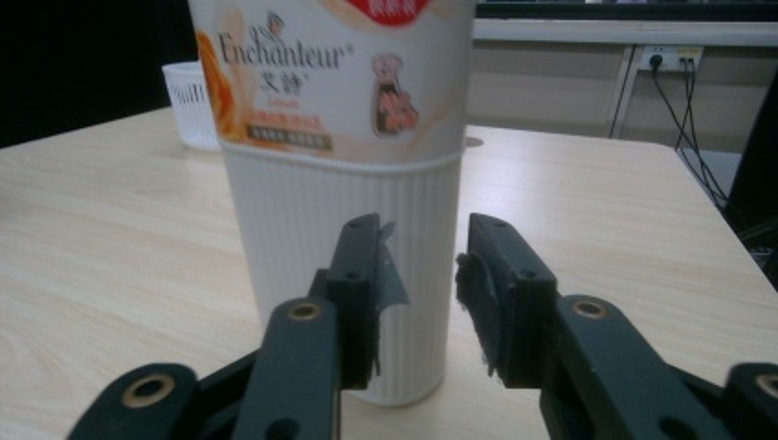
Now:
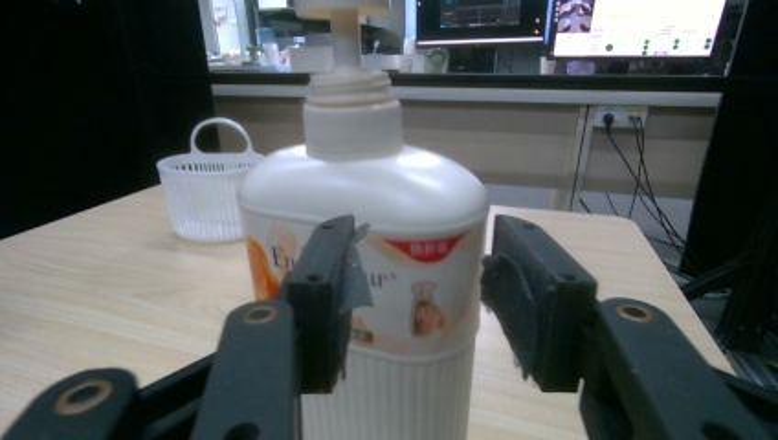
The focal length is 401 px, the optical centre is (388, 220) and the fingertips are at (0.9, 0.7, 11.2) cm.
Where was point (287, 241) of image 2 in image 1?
[233, 23]
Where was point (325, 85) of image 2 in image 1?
out of view
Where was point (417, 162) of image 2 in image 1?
out of view
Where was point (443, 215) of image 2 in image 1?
out of view
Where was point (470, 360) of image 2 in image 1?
[457, 179]
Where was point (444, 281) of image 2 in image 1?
[413, 56]
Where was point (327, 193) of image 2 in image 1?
out of view
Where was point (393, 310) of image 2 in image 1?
[351, 99]
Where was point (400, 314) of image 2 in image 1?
[360, 103]
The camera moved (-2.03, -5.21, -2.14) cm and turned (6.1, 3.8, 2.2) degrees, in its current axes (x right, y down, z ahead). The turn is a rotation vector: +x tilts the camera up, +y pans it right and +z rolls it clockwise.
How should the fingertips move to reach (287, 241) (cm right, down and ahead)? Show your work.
Same point in image 1: (233, 23)
Lens distortion: small
With the camera's turn undone = (233, 23) rotated by (-6.1, -3.8, -2.2) degrees = (203, 75)
Parallax in y = 75 - 241 = -166 px
Pixels from centre = 75 - 220 = -145 px
Depth = (focal length × move down - pixels from centre × move ahead) / parallax = (401 × (-5.21) - (-145) × (-2.14)) / (-166) = (-2089.21 - 310.3) / (-166) = -2399.51 / (-166) = 14.5 cm
Right of the camera = (x - centre x) × depth / focal length = (287 - 388) × 14.5 / 401 = -3.7 cm
Down from the camera = (y - centre y) × depth / focal length = (241 - 220) × 14.5 / 401 = 0.8 cm
Offset = (right, down, depth) - fingertips = (-3.7, 0.8, 14.5) - (0.9, 0.7, 11.2) = (-4.6, 0.1, 3.3) cm
Is that point where the fingertips would close? no
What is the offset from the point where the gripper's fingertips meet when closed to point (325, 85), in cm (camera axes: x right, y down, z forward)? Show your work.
Same point in image 1: out of view, so can't triangulate
Depth by eye ≈ 13.1 cm
Right of the camera = (x - centre x) × depth / focal length = (325 - 388) × 13.1 / 401 = -2.1 cm
Down from the camera = (y - centre y) × depth / focal length = (85 - 220) × 13.1 / 401 = -4.4 cm
Offset = (right, down, depth) - fingertips = (-2.1, -4.4, 13.1) - (0.9, 0.7, 11.2) = (-3.0, -5.1, 1.9) cm
Is that point where the fingertips would close? no
